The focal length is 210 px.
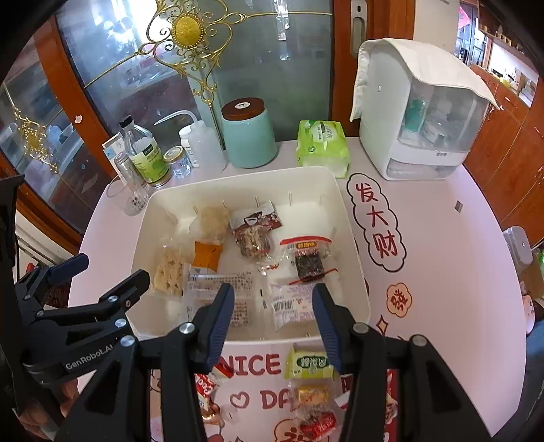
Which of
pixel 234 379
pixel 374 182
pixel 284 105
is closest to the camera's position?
pixel 234 379

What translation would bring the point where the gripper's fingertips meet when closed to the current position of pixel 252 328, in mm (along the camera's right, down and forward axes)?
(-29, 97, 143)

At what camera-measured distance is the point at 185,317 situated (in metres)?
0.258

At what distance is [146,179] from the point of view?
421mm

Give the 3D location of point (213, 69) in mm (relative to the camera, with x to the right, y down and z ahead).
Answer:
(-128, -353, 329)

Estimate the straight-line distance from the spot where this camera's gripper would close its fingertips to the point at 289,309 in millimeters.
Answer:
134

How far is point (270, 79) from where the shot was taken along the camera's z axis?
371 millimetres

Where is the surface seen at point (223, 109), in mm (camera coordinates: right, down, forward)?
(-99, -250, 355)

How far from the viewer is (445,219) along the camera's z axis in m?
0.329

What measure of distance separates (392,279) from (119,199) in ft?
1.882

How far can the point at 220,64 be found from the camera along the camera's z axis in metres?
0.321

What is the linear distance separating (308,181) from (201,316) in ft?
0.944

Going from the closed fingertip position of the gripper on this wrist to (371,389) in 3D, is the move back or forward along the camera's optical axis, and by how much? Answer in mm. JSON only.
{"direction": "back", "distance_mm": 85}

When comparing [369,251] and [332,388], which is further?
[369,251]

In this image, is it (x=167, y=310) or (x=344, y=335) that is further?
(x=167, y=310)

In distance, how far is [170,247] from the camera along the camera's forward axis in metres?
0.322

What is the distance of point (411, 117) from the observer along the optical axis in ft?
0.968

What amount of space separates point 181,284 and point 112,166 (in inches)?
18.54

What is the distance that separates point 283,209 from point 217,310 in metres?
0.298

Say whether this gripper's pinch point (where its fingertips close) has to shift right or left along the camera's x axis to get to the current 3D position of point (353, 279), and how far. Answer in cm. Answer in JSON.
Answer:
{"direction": "right", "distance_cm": 9.8}

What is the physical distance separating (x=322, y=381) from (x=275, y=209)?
0.961 feet

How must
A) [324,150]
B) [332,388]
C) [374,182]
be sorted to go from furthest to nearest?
[374,182] → [324,150] → [332,388]

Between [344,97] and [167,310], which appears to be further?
[344,97]

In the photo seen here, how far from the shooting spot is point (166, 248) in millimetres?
322

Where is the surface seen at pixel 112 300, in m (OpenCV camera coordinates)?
(-0.103, 0.043, 0.099)

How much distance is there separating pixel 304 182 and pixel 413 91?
25.2cm

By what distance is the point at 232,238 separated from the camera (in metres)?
0.356
